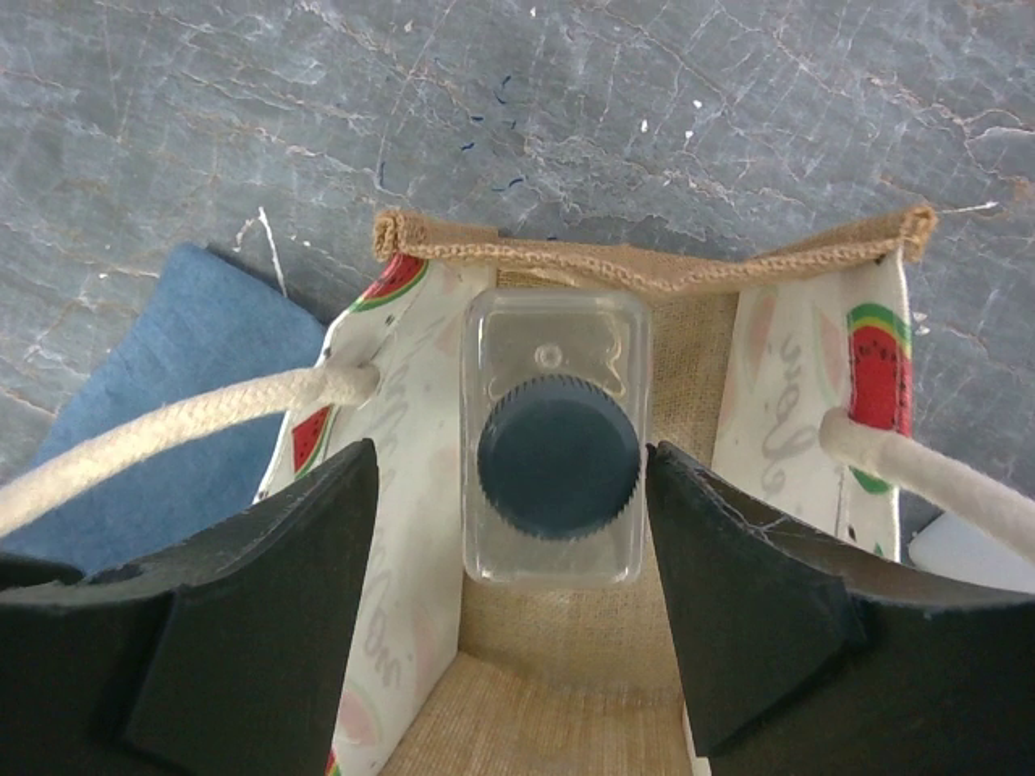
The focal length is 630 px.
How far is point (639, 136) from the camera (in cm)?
29.5
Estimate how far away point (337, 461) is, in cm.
12.7
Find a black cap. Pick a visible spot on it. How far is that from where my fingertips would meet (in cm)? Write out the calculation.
Where the fingertips would meet: pixel (509, 461), depth ≈ 14.9 cm
Black cap: pixel (558, 448), depth ≈ 13.3 cm
Ahead = object depth - fingertip depth = 13.3 - 14.9 = -1.6 cm
Right of the fingertips ≈ 1.0 cm
Down from the fingertips ≈ -0.5 cm
Straight-line distance = √(ahead² + right² + down²) = √((-1.6)² + 1.0² + (-0.5)²) = 2.0 cm
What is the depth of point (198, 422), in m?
0.146
